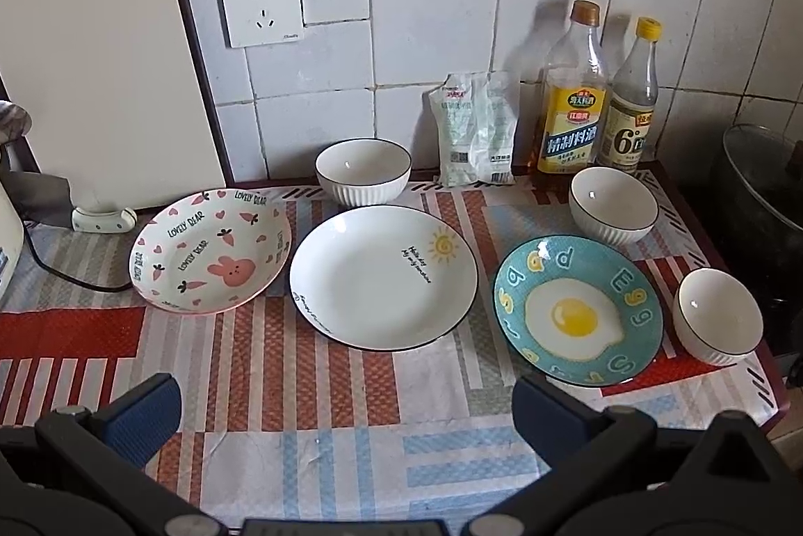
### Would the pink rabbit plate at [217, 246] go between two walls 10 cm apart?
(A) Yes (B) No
(B) No

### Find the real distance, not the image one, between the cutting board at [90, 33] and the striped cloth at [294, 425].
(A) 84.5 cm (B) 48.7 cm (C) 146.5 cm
(B) 48.7 cm

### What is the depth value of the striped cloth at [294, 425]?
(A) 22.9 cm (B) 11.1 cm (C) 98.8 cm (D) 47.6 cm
(D) 47.6 cm

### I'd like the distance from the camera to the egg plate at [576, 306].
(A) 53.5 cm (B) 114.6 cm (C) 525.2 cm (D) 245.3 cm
(A) 53.5 cm

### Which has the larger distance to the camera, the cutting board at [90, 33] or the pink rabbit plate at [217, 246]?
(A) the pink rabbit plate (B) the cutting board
(A) the pink rabbit plate

